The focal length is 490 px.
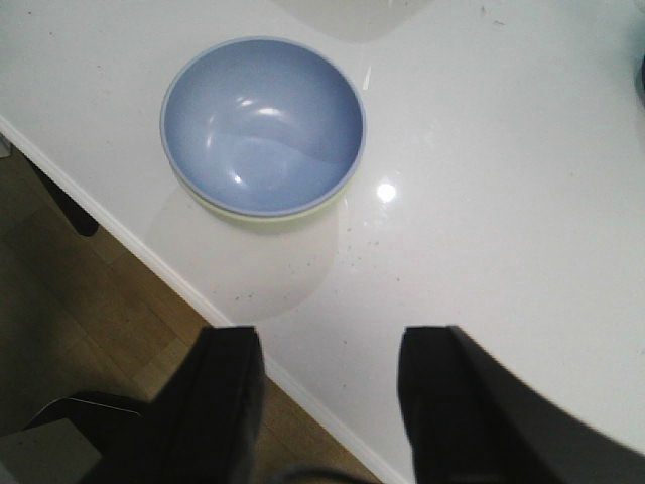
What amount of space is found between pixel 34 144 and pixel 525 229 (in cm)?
38.8

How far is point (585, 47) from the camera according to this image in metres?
0.478

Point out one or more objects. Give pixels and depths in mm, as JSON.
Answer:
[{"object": "green bowl", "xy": [264, 214], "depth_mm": 307}, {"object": "blue bowl", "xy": [263, 125], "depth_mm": 385}, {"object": "white table", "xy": [484, 182], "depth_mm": 400}]

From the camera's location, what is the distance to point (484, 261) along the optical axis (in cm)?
36.7

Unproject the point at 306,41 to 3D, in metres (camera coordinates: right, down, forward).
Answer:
(-0.011, -0.175, 0.462)

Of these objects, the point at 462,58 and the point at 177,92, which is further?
the point at 462,58

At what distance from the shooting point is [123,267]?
4.104 ft

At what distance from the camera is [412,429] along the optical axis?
3.70 inches

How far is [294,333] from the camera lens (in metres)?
0.335

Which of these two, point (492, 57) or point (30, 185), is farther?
point (30, 185)

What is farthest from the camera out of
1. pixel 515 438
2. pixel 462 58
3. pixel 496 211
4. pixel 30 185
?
pixel 30 185

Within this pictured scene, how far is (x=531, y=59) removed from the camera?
0.466m

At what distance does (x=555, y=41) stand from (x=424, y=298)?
0.303 m

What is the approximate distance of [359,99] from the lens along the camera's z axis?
339mm

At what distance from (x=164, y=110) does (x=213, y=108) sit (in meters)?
0.049

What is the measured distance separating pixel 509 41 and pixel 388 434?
0.375 m

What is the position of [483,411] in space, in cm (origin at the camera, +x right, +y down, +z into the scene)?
(2.7, 3.0, 8.2)

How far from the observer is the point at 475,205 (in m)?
0.390
